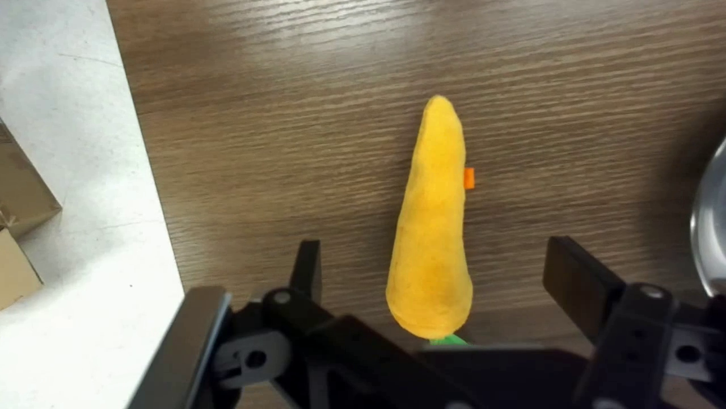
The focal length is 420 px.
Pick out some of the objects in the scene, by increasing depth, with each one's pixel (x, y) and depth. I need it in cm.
yellow plush carrot: [429, 291], 18.9 cm
brown cardboard box: [26, 202], 96.8 cm

